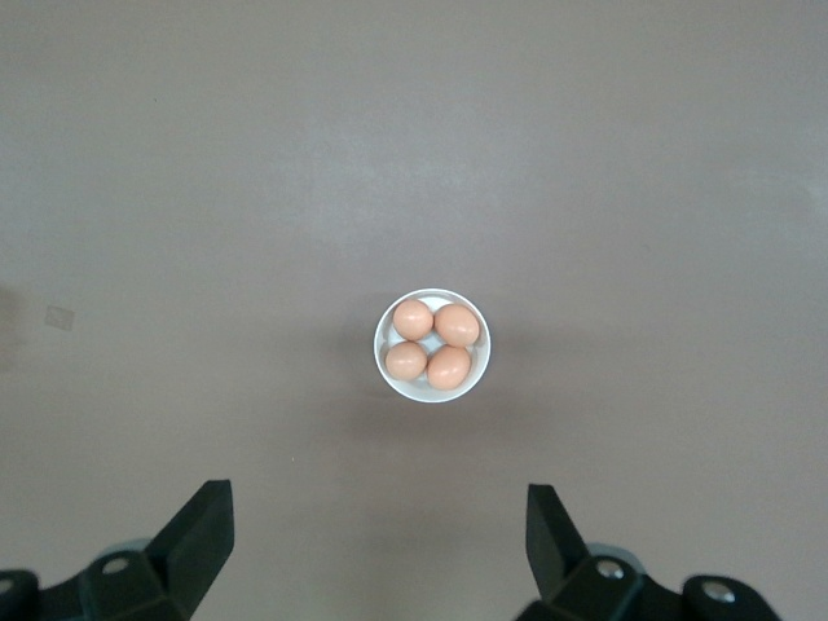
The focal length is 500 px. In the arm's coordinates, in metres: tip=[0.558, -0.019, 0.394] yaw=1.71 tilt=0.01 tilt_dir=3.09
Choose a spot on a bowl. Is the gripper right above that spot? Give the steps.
Bowl: at (418, 388)
Going straight down, the gripper lands at: (402, 335)
Offset right in the picture ≈ 0.016 m
Offset up in the picture ≈ -0.058 m
Picture right, in the arm's axes = (cos(yaw), sin(yaw)) = (cos(1.71), sin(1.71)) = (-0.139, 0.990)
Picture up, in the arm's axes = (-sin(yaw), cos(yaw)) = (-0.990, -0.139)
Move = offset right * picture right + offset up * picture up = 0.016 * (-0.139, 0.990) + (-0.058) * (-0.990, -0.139) = (0.055, 0.024) m
Target = tip + move = (0.558, -0.019) + (0.055, 0.024) = (0.613, 0.005) m
Length of the move = sqrt(0.055^2 + 0.024^2) = 0.060 m
Lined up (within 0.02 m)? 0.060 >= 0.02, so no
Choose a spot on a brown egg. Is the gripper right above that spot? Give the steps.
Brown egg: at (449, 365)
Going straight down, the gripper lands at: (402, 335)
Offset right in the picture ≈ 0.048 m
Offset up in the picture ≈ -0.031 m
Picture right, in the arm's axes = (cos(yaw), sin(yaw)) = (cos(1.71), sin(1.71)) = (-0.139, 0.990)
Picture up, in the arm's axes = (-sin(yaw), cos(yaw)) = (-0.990, -0.139)
Move = offset right * picture right + offset up * picture up = 0.048 * (-0.139, 0.990) + (-0.031) * (-0.990, -0.139) = (0.024, 0.052) m
Target = tip + move = (0.558, -0.019) + (0.024, 0.052) = (0.582, 0.033) m
Length of the move = sqrt(0.024^2 + 0.052^2) = 0.057 m
Lined up (within 0.02 m)? 0.057 >= 0.02, so no
